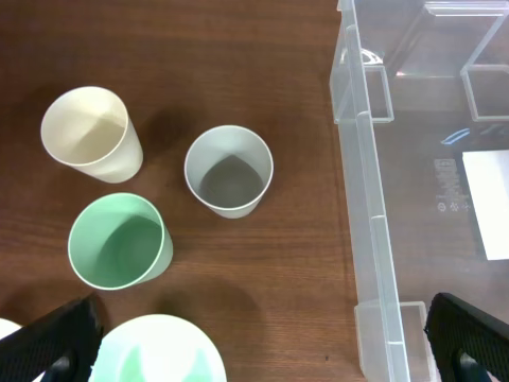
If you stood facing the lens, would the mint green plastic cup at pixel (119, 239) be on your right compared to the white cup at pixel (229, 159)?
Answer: yes
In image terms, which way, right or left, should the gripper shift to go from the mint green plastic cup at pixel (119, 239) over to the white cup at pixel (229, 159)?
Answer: right
